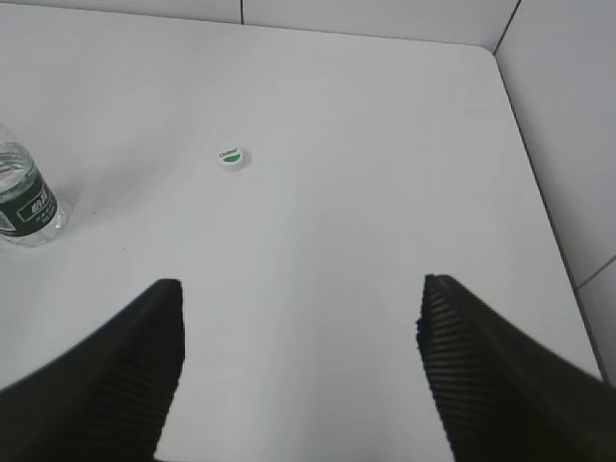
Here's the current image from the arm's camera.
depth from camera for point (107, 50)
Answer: 65.6 cm
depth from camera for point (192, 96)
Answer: 61.8 cm
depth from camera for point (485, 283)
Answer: 49.5 cm
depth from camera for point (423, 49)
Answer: 72.5 cm
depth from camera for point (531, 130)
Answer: 65.3 cm
